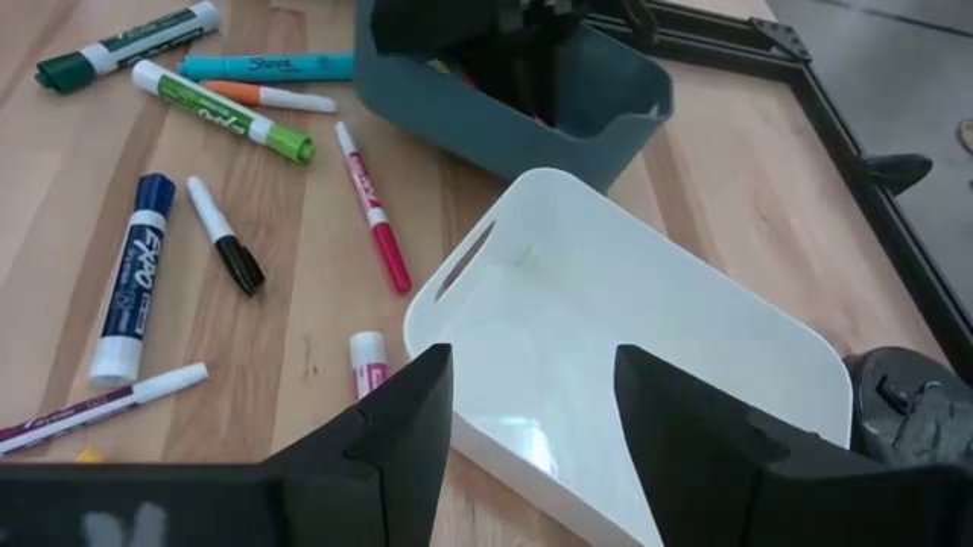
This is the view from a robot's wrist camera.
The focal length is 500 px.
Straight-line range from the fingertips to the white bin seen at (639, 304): 202 millimetres.
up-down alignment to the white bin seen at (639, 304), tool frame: Down: 64 millimetres.
